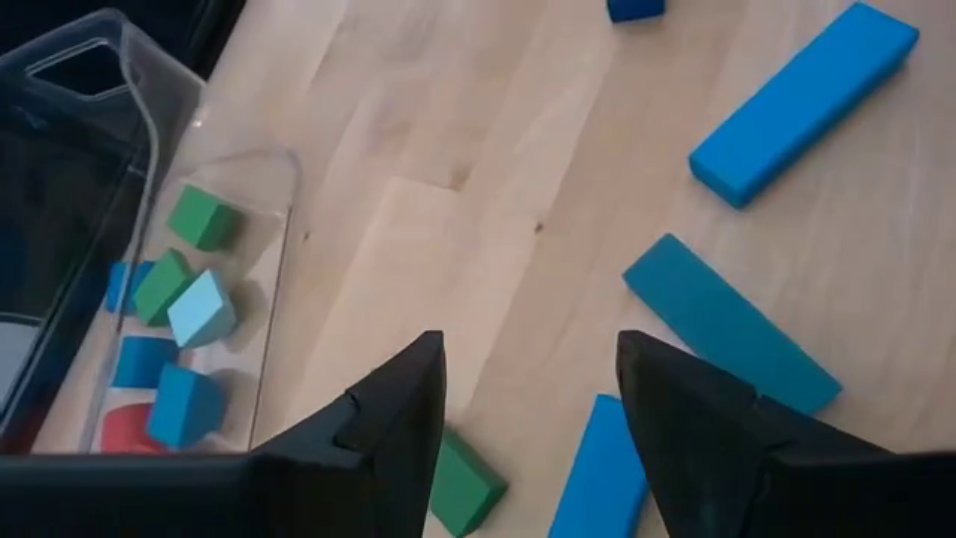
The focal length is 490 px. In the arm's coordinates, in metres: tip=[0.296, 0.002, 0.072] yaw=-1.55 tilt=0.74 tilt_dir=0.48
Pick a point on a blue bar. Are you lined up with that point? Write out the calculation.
Blue bar: pixel (595, 467)
Where the gripper would land, going straight down: (594, 387)
Error right in the picture ≈ 0.000 m
Error up in the picture ≈ -0.028 m
Picture right, in the arm's axes = (cos(yaw), sin(yaw)) = (cos(-1.55), sin(-1.55)) = (0.021, -1.000)
Picture up, in the arm's axes = (-sin(yaw), cos(yaw)) = (1.000, 0.021)
Move = error right · picture right + error up · picture up = 0.000 · (0.021, -1.000) + (-0.028) · (1.000, 0.021) = (-0.028, -0.001) m
New position = tip + move = (0.296, 0.002) + (-0.028, -0.001) = (0.268, 0.001) m
Length of the move = √((-0.028)² + (-0.001)²) = 0.028 m
Lined up (within 0.02 m)? 0.028 ≥ 0.02, so no
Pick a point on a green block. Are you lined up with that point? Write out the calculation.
Green block: pixel (460, 478)
Where the gripper would land, going straight down: (594, 387)
Error right in the picture ≈ -0.052 m
Error up in the picture ≈ -0.035 m
Picture right, in the arm's axes = (cos(yaw), sin(yaw)) = (cos(-1.55), sin(-1.55)) = (0.021, -1.000)
Picture up, in the arm's axes = (-sin(yaw), cos(yaw)) = (1.000, 0.021)
Move = error right · picture right + error up · picture up = -0.052 · (0.021, -1.000) + (-0.035) · (1.000, 0.021) = (-0.036, 0.051) m
New position = tip + move = (0.296, 0.002) + (-0.036, 0.051) = (0.260, 0.053) m
Length of the move = √((-0.036)² + 0.051²) = 0.062 m
Lined up (within 0.02 m)? 0.062 ≥ 0.02, so no
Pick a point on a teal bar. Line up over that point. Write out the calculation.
Teal bar: pixel (726, 322)
Where the gripper would land, going straight down: (594, 387)
Error right in the picture ≈ 0.048 m
Error up in the picture ≈ 0.019 m
Picture right, in the arm's axes = (cos(yaw), sin(yaw)) = (cos(-1.55), sin(-1.55)) = (0.021, -1.000)
Picture up, in the arm's axes = (-sin(yaw), cos(yaw)) = (1.000, 0.021)
Move = error right · picture right + error up · picture up = 0.048 · (0.021, -1.000) + 0.019 · (1.000, 0.021) = (0.020, -0.048) m
New position = tip + move = (0.296, 0.002) + (0.020, -0.048) = (0.316, -0.046) m
Length of the move = √(0.020² + (-0.048)²) = 0.052 m
Lined up before the move (within 0.02 m)? 0.052 ≥ 0.02, so no
